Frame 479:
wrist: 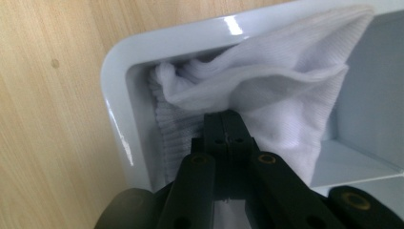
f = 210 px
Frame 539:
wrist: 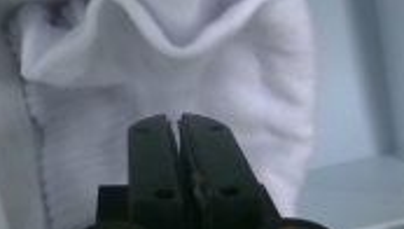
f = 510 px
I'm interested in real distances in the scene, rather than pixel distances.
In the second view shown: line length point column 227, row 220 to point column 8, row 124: 0.055 m
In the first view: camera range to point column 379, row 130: 0.114 m
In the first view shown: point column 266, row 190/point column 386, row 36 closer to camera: Point column 266, row 190
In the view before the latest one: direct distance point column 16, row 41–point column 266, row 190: 0.188 m
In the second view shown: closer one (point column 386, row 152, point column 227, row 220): Point column 227, row 220
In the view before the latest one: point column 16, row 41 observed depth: 0.146 m
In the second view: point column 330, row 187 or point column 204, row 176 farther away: Point column 330, row 187
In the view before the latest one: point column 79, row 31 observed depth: 0.144 m
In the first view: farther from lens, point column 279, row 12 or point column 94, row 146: Point column 94, row 146
